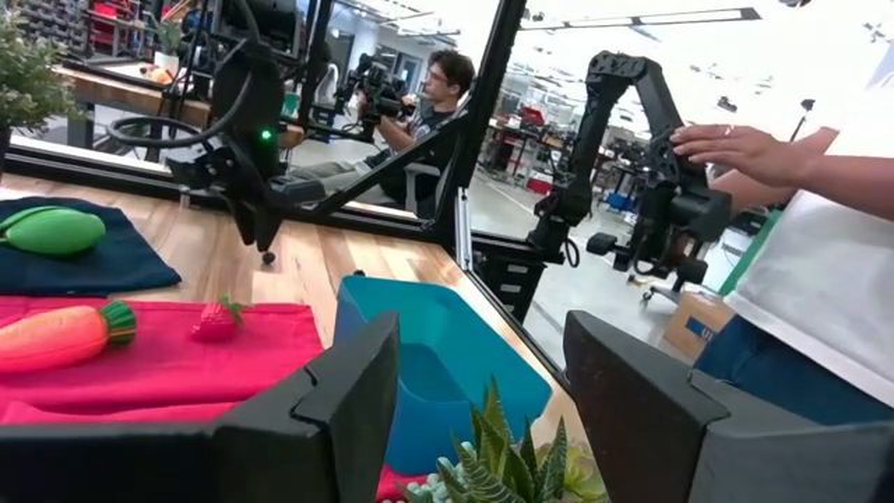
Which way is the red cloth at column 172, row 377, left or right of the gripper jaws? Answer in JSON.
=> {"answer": "left"}
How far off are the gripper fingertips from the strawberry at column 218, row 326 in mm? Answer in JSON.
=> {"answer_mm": 350}
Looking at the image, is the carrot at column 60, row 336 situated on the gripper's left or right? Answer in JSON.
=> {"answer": "left"}
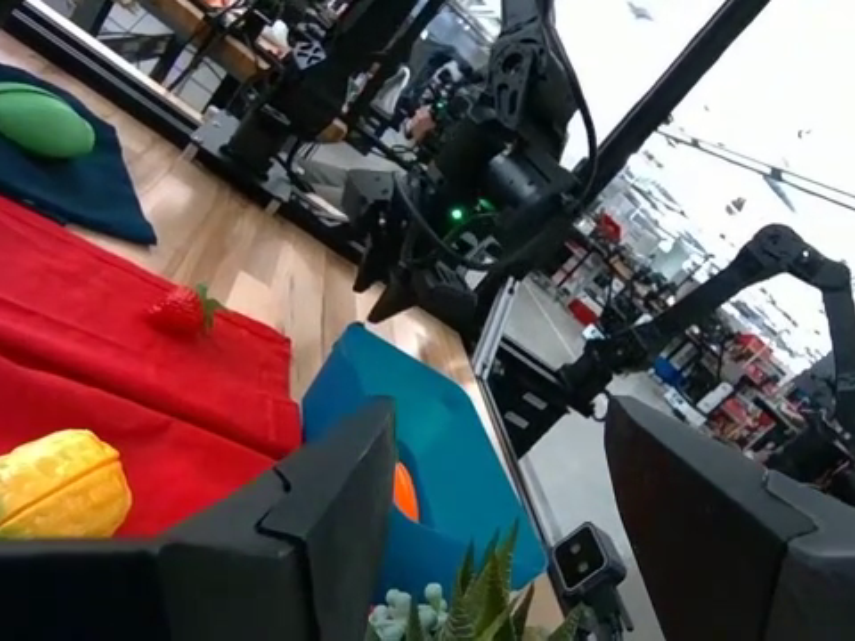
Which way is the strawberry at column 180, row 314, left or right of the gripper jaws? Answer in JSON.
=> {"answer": "left"}
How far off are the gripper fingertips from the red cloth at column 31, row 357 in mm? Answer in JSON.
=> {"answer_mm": 285}
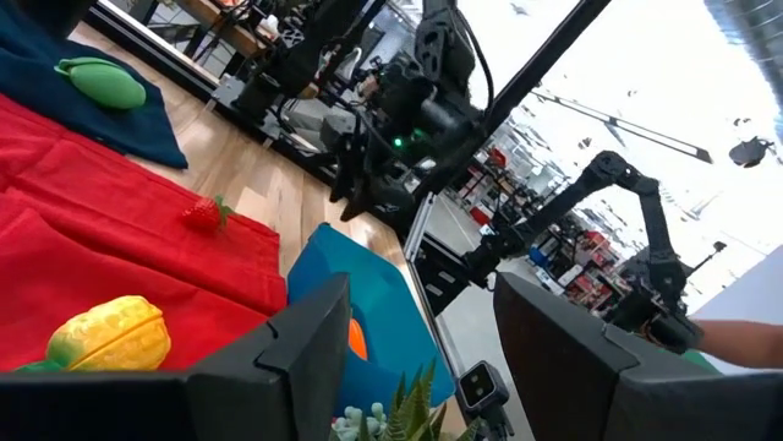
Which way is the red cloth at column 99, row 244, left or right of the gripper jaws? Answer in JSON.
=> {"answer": "left"}
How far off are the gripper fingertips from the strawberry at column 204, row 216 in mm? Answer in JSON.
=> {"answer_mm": 339}
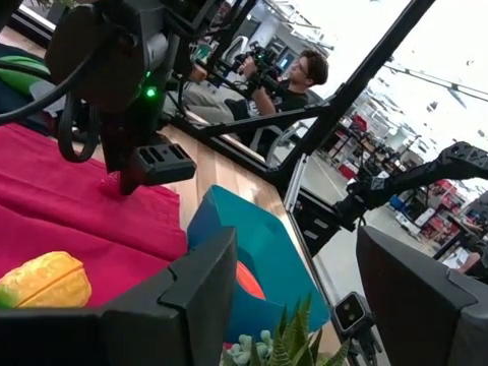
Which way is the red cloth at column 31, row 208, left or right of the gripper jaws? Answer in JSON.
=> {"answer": "left"}
